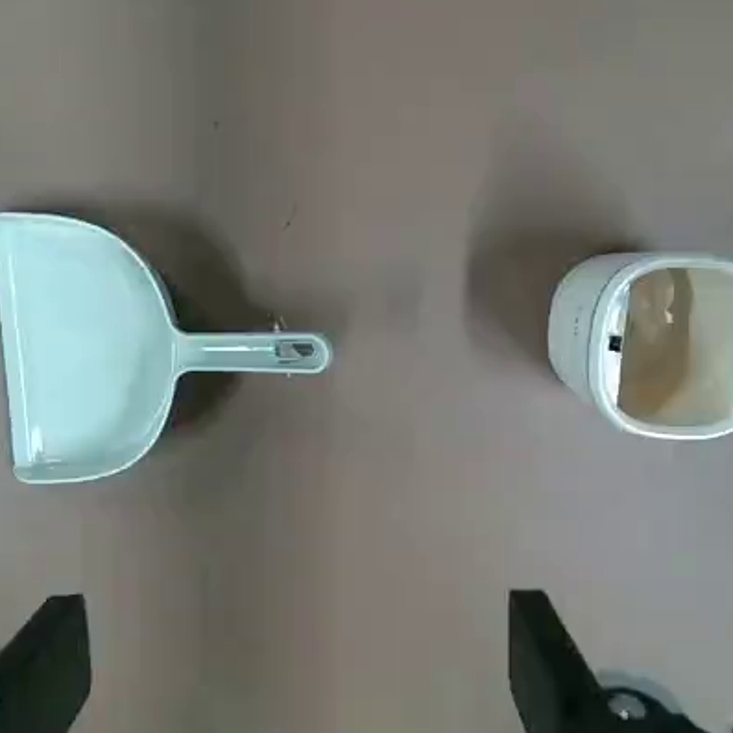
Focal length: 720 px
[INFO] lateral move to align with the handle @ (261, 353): left by 0.059 metres
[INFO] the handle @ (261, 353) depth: 0.569 metres
